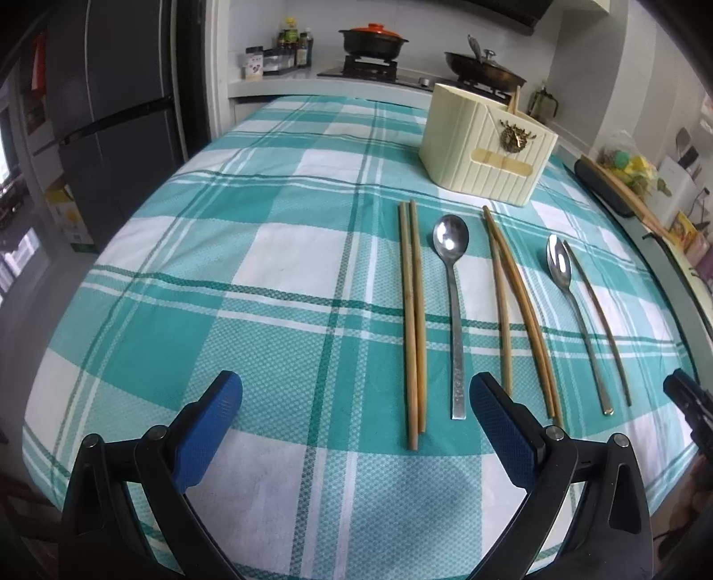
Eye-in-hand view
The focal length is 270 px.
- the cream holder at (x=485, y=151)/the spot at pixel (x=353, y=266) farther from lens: cream holder at (x=485, y=151)
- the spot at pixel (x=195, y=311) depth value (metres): 0.169
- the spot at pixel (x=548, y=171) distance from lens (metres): 0.494
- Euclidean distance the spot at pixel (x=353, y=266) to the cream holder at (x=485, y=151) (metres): 0.225
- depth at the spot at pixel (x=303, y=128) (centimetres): 41.4
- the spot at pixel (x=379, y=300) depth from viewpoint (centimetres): 19.5
